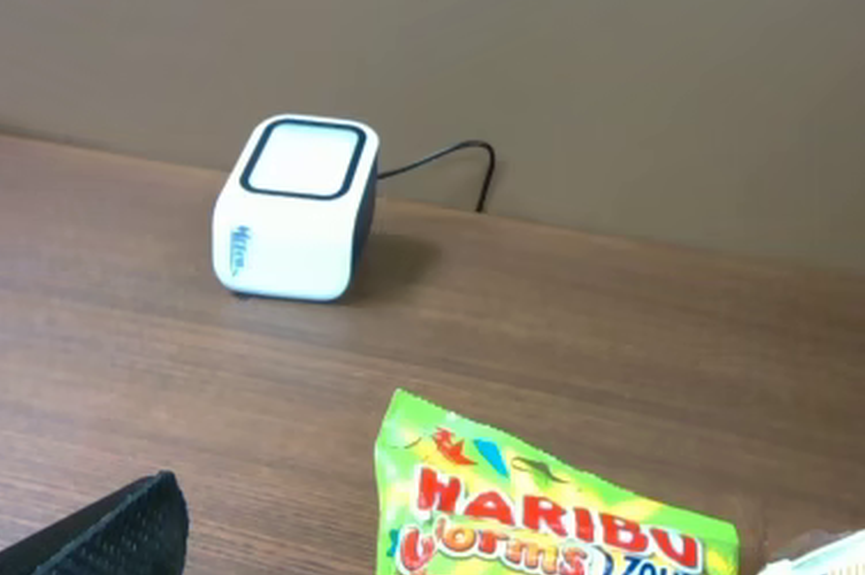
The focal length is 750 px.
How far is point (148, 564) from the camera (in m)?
0.086
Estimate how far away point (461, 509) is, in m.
0.251
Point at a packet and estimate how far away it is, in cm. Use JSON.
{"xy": [539, 564], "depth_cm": 24.0}
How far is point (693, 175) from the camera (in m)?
0.613
